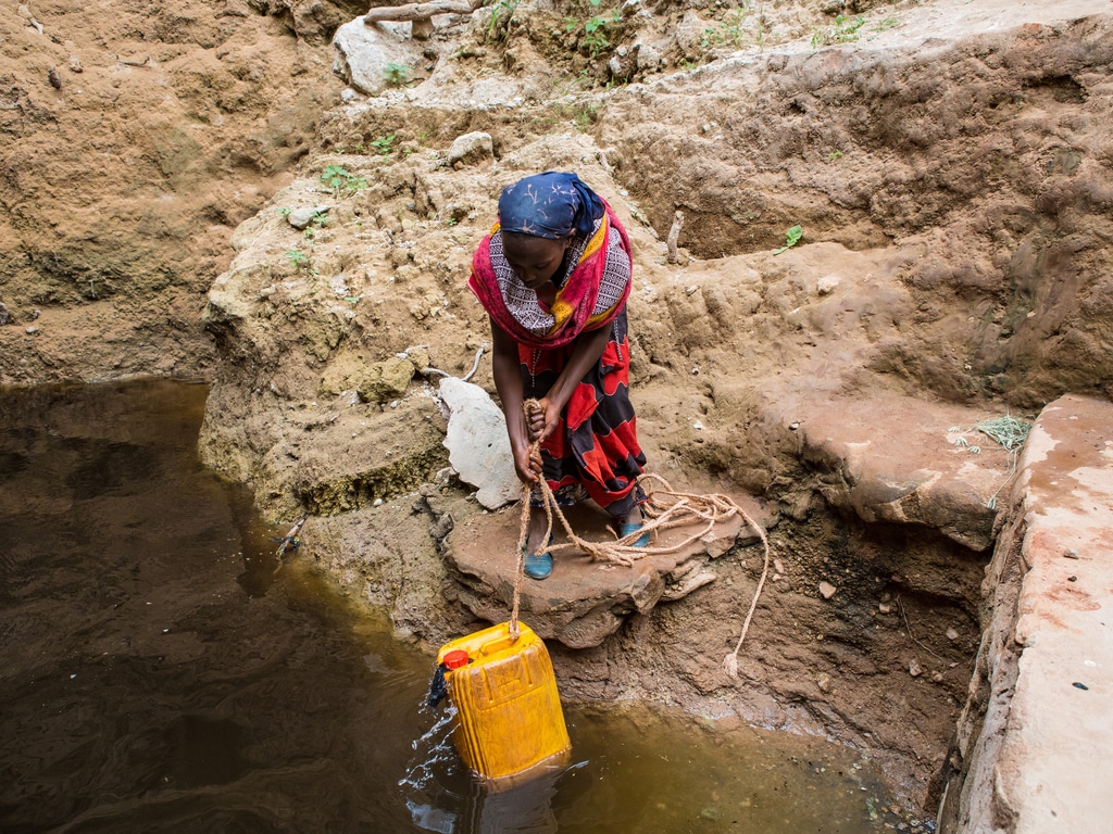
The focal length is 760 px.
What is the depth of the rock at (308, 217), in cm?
527.7
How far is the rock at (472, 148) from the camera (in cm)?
505.9
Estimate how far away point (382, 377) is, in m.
4.230
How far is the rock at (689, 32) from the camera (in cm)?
462.9
